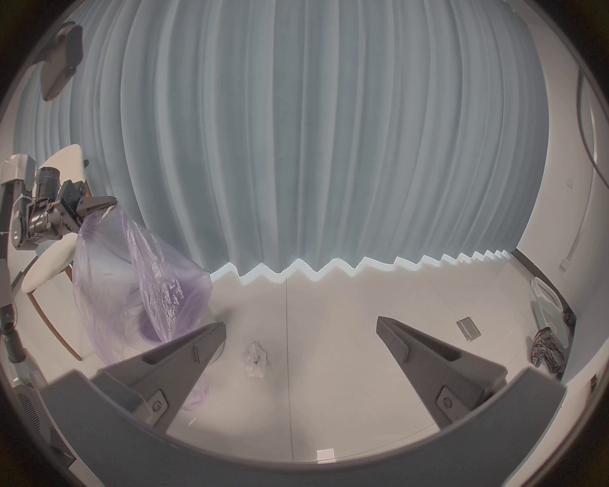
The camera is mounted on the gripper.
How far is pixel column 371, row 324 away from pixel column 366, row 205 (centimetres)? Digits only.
46

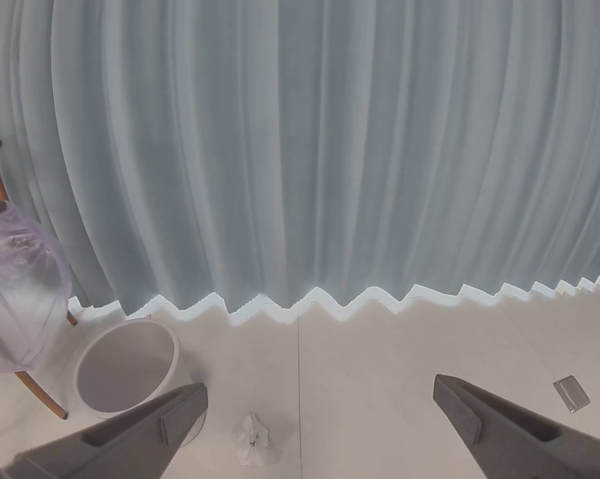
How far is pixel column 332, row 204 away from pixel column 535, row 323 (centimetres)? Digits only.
82

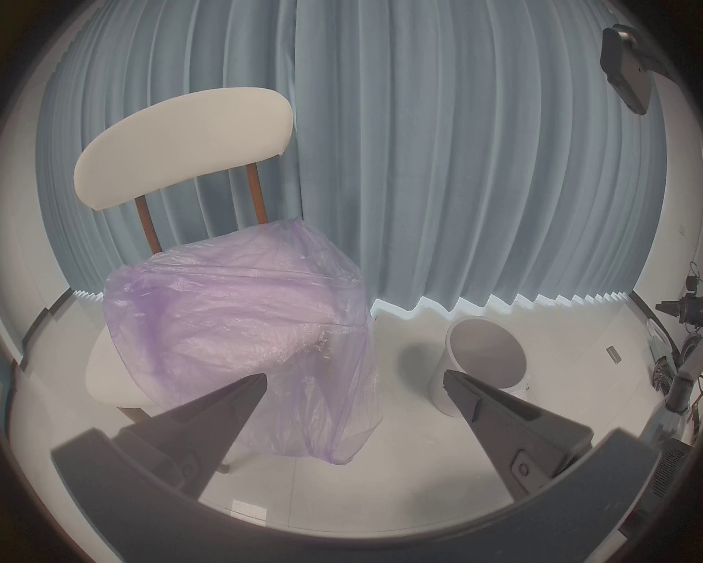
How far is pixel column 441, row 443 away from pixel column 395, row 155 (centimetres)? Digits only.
85

